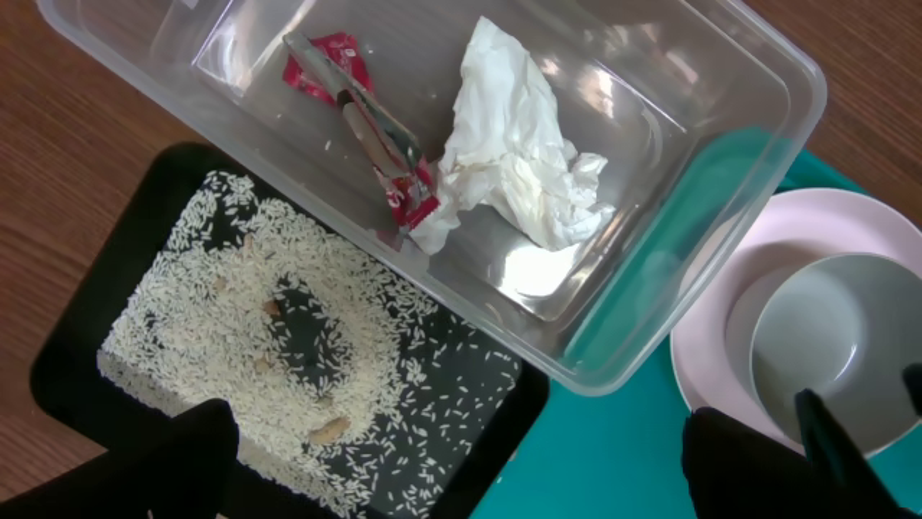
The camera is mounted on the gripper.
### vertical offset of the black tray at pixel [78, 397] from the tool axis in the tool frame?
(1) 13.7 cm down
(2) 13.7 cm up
(1) 13.7 cm down

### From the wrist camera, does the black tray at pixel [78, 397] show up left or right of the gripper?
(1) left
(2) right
(1) left

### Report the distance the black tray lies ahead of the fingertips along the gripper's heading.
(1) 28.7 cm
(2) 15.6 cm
(2) 15.6 cm

